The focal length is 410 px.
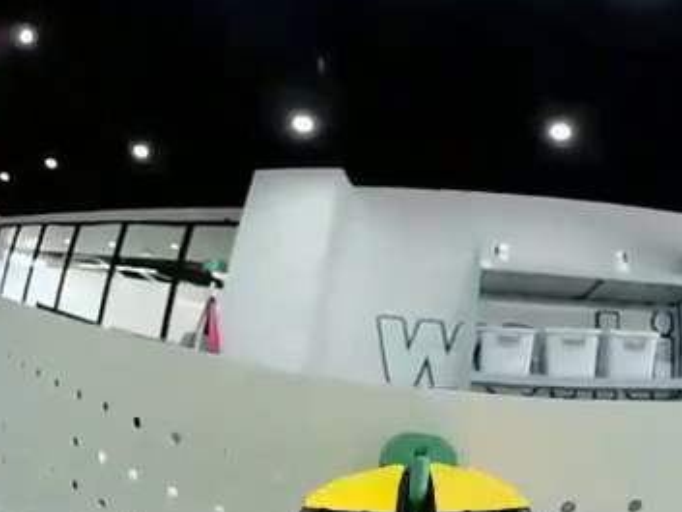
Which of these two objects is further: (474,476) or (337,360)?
(337,360)

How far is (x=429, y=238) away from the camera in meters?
2.748

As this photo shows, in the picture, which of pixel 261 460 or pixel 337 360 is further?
pixel 337 360

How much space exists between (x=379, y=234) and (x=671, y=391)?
222.3 centimetres

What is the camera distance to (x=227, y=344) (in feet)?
8.544

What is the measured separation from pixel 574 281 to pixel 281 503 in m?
2.197

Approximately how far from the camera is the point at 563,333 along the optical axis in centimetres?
175.4

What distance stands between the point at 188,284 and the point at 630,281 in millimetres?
3606

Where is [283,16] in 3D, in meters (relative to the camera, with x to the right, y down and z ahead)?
(-0.404, -1.425, 2.140)

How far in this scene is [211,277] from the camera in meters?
3.689

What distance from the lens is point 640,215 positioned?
2.347 meters

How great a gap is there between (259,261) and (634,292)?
239.4cm

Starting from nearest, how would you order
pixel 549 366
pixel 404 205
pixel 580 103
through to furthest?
pixel 549 366 → pixel 580 103 → pixel 404 205

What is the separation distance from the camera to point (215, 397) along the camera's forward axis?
0.504ft

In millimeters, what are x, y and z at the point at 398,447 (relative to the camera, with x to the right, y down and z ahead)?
(17, 63, 123)

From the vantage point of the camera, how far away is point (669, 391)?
5.765 ft

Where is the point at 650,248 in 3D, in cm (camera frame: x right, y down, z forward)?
(211.2, -8.2, 223.9)

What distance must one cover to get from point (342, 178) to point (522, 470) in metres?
2.888

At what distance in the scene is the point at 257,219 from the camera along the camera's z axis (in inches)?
113.88

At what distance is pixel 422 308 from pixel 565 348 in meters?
1.026

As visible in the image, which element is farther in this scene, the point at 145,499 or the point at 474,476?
the point at 145,499

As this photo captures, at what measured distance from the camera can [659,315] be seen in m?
2.079

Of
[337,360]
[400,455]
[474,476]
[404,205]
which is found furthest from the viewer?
[404,205]
